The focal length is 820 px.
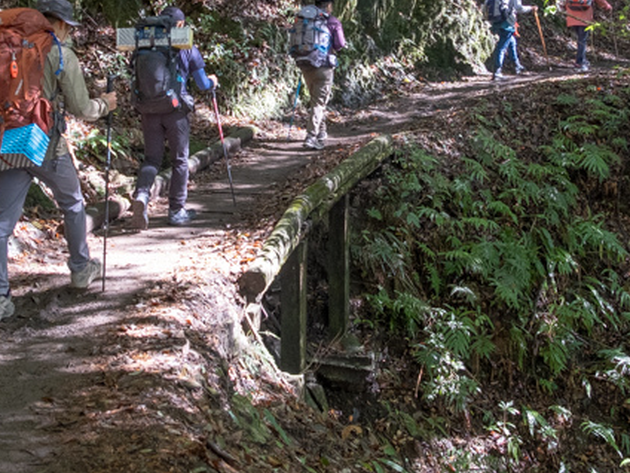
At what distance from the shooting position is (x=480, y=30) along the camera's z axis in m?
18.9

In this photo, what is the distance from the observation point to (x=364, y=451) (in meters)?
7.38

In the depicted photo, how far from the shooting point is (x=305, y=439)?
21.0 feet

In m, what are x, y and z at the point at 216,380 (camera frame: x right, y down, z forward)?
(-0.66, 0.95, 5.69)

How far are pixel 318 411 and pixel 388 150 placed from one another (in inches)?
173

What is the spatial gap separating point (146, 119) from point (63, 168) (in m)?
2.58

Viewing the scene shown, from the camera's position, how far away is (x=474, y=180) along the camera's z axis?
1129cm

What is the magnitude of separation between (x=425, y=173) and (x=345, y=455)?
494 cm

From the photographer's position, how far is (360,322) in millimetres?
9485

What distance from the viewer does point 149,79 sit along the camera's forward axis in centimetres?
836

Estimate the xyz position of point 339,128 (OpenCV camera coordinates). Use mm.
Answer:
(426, -1854, 13889)

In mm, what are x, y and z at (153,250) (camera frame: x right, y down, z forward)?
(-1501, 117, 7807)

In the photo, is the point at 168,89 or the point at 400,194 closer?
the point at 168,89

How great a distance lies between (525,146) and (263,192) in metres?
4.96

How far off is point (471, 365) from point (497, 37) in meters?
10.6

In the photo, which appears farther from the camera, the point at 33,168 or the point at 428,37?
the point at 428,37

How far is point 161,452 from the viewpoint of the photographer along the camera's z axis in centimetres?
457

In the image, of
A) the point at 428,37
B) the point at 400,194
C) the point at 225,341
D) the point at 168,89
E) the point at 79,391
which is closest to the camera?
the point at 79,391

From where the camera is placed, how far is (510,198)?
11.4 metres

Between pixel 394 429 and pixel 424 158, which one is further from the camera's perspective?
pixel 424 158

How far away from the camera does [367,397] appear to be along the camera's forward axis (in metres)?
8.71

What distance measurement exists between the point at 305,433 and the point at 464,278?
4.29 meters

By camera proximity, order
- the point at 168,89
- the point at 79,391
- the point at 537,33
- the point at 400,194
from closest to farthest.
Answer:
the point at 79,391 < the point at 168,89 < the point at 400,194 < the point at 537,33
